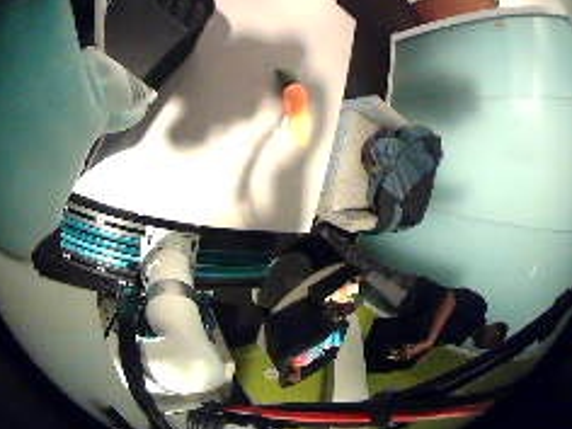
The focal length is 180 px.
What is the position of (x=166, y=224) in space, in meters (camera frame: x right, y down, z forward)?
(-0.298, 0.044, 0.422)

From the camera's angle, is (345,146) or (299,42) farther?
(345,146)

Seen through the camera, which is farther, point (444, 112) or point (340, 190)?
point (444, 112)

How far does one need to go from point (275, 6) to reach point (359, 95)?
172.0 cm

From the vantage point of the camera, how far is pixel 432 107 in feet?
4.54

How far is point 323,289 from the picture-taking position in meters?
1.13

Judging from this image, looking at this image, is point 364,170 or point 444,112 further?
point 444,112

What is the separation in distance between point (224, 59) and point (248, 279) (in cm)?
60.5

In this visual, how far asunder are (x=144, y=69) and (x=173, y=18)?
12.9 centimetres

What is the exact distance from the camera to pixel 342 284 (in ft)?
3.68

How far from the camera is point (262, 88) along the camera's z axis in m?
0.35

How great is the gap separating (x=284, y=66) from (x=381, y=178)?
3.630 feet

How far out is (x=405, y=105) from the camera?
1.65 m

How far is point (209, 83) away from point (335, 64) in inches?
15.92

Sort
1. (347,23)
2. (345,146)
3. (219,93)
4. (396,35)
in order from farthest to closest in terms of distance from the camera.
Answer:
(396,35), (345,146), (347,23), (219,93)

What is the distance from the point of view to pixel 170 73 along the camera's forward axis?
23.5cm

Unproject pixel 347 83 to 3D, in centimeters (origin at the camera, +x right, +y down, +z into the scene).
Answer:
(65.1, -126.2, 143.8)

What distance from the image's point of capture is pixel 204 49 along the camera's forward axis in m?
0.25

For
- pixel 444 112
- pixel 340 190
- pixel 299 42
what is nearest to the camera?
pixel 299 42

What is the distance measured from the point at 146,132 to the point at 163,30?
0.21 meters

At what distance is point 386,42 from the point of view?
1.57 meters

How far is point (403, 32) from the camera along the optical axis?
1345 mm

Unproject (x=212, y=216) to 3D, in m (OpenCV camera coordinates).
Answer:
(-0.165, 0.012, 0.404)
